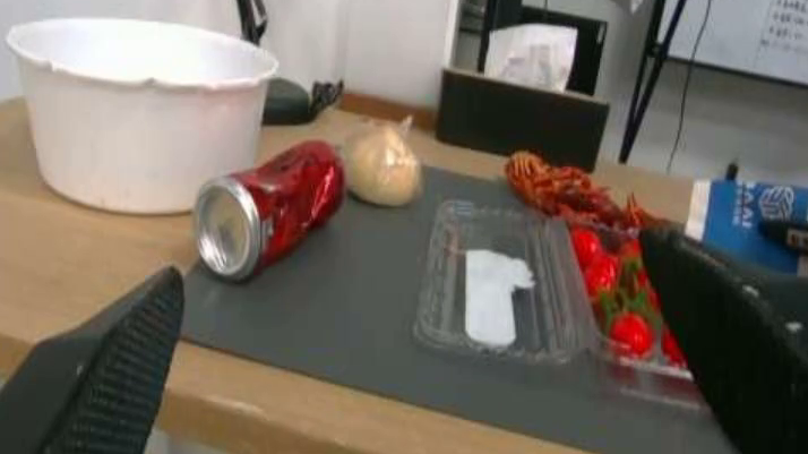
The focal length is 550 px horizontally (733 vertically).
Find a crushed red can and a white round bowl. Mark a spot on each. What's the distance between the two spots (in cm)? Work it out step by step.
Crushed red can: at (255, 213), depth ≈ 36.9 cm
White round bowl: at (145, 108), depth ≈ 41.5 cm
Gap in the image plane ≈ 11.0 cm
Depth gap = 41.5 - 36.9 = 4.6 cm
Total distance = √(gap in the image plane² + depth gap²) = √(11.0² + 4.6²) = 11.9 cm
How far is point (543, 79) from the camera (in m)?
0.796
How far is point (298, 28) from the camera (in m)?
0.910
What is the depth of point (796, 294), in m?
0.088
